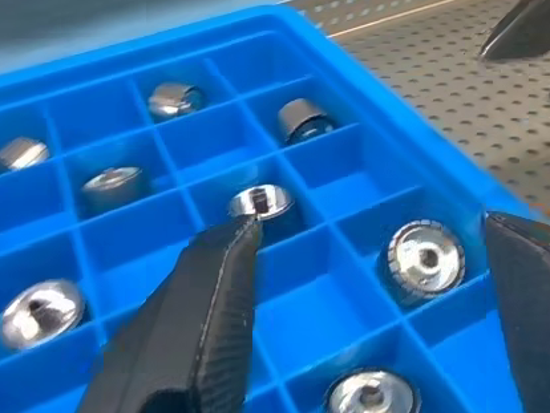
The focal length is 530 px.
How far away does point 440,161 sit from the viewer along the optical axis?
23.0 centimetres

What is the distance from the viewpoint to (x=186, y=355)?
66 millimetres

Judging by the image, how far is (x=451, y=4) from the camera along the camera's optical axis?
0.459 m

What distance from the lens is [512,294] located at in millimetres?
86

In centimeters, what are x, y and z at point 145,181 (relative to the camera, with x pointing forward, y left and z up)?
(28.3, 6.9, 1.3)

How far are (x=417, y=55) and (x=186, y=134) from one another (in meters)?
0.208

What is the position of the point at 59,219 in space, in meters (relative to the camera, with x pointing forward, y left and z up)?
(0.290, 0.116, -0.007)

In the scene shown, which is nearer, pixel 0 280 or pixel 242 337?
pixel 242 337

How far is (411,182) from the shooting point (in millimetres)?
249

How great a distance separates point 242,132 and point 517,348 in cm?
24.8

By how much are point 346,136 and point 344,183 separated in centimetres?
2.7

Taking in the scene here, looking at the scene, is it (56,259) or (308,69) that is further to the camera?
(308,69)

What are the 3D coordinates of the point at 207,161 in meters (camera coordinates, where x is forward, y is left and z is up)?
(0.313, 0.039, 0.027)

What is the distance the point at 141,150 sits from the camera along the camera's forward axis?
298mm

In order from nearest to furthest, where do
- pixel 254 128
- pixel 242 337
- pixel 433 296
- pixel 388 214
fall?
pixel 242 337 → pixel 433 296 → pixel 388 214 → pixel 254 128

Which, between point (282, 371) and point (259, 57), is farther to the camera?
point (259, 57)

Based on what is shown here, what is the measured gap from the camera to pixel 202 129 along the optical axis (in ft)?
1.003

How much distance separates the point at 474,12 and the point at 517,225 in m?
0.423

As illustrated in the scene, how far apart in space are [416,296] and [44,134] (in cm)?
23.6

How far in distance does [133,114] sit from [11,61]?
0.194 meters

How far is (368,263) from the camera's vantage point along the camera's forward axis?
0.805 feet

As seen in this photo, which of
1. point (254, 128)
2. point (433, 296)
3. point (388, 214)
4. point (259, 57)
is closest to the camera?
point (433, 296)

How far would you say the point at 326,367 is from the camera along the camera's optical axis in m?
0.191
